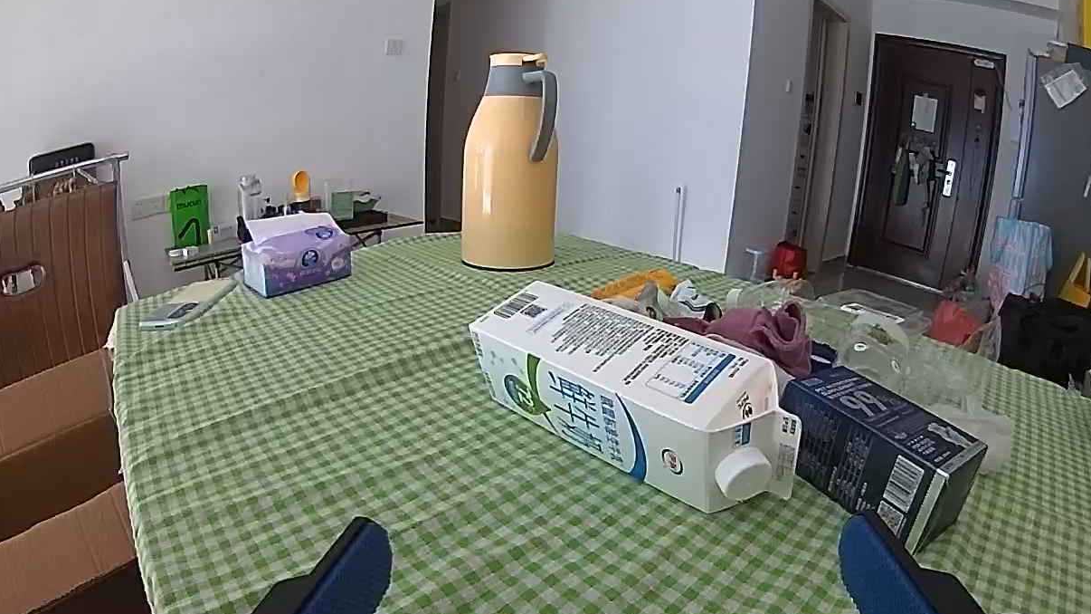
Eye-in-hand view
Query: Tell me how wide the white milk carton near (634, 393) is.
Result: Around 3.7 inches across.
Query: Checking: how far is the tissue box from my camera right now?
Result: It's roughly 24.3 inches from the lens.
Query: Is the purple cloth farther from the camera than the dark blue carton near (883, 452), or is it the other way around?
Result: It's the purple cloth.
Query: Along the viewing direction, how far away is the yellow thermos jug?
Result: 28.1 inches, roughly.
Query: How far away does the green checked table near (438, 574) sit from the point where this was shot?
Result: That's 9.9 inches.
